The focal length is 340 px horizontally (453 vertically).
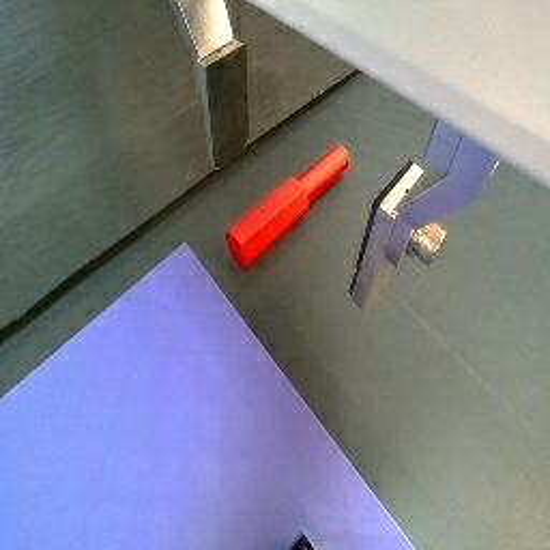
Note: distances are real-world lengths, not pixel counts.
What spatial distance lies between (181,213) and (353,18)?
187 mm

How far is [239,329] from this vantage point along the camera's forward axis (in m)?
0.14

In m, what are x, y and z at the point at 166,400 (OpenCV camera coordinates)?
(-0.037, 0.034, 0.123)

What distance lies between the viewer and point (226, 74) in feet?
0.50

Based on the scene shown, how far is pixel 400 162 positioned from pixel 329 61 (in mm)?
93

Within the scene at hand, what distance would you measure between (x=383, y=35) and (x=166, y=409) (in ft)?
0.35

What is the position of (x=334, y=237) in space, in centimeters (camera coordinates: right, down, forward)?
(4.4, -2.0, 22.6)

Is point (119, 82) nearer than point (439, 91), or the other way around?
point (439, 91)

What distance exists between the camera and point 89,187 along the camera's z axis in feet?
0.67

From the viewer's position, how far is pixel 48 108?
193mm

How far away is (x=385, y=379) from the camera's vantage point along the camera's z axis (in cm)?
18.2

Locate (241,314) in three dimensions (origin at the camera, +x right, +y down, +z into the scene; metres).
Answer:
(-0.016, 0.017, 0.201)

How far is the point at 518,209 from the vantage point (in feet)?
0.77

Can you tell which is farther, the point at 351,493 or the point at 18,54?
the point at 18,54

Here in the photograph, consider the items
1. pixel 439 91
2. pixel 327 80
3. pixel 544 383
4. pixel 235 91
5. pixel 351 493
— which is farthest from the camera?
pixel 327 80

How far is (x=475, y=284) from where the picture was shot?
0.21 m

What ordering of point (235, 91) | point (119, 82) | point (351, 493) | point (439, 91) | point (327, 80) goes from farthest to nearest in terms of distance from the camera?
point (327, 80)
point (119, 82)
point (235, 91)
point (351, 493)
point (439, 91)

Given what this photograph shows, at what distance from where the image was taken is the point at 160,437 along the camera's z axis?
0.384 ft

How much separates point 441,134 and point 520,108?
4.3 centimetres

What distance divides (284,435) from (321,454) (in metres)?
0.01

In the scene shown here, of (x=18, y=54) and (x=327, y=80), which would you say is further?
(x=327, y=80)

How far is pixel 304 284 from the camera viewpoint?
0.688ft
